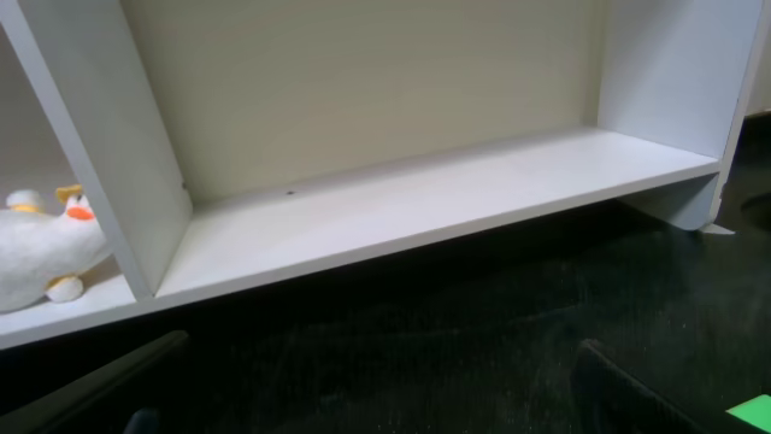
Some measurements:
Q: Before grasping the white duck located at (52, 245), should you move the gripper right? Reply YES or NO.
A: NO.
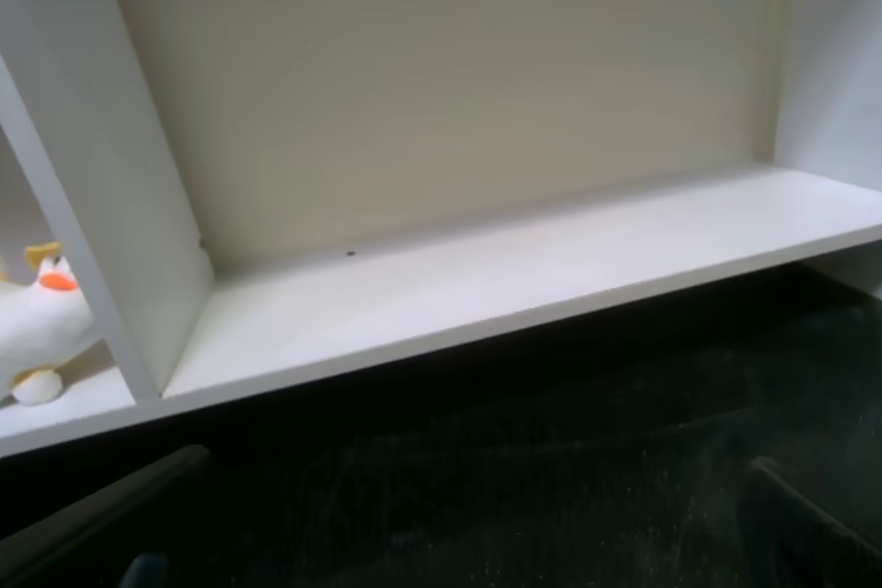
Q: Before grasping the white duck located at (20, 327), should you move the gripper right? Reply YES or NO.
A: NO.
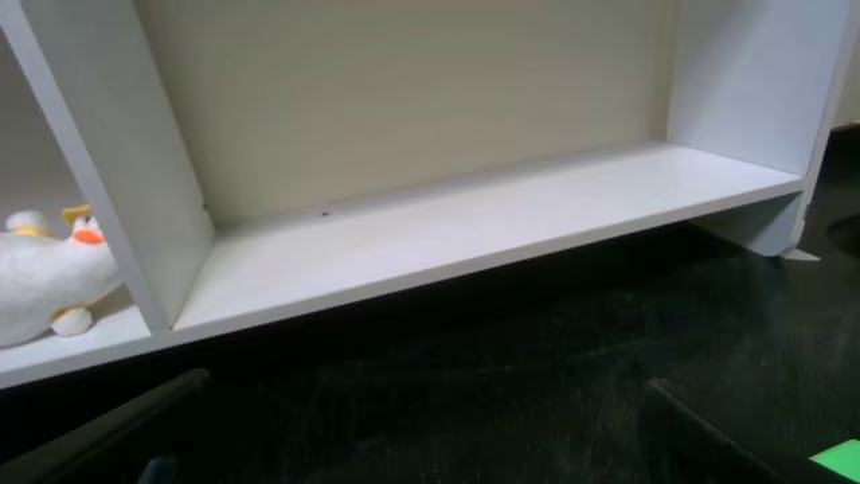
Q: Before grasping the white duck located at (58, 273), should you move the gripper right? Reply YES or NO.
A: NO.
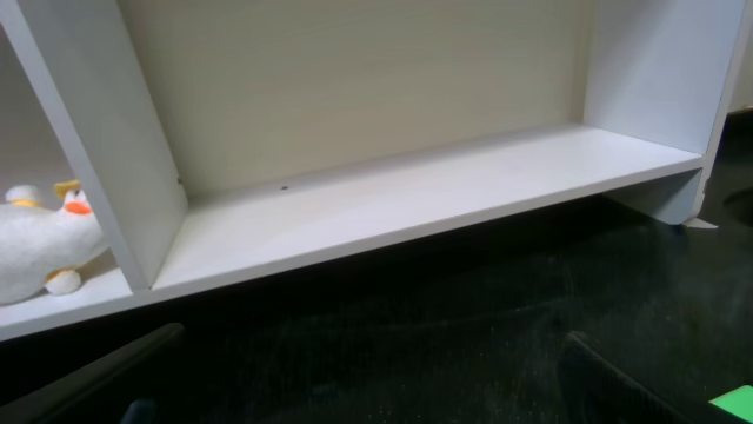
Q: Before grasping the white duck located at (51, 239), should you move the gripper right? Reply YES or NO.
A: NO.
